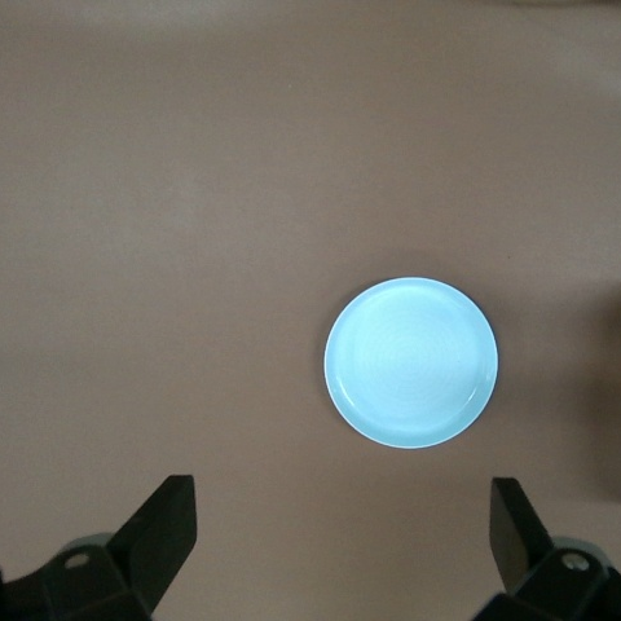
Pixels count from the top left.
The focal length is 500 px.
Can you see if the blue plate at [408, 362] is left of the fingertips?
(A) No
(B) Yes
A

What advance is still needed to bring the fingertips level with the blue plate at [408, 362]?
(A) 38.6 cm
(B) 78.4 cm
A

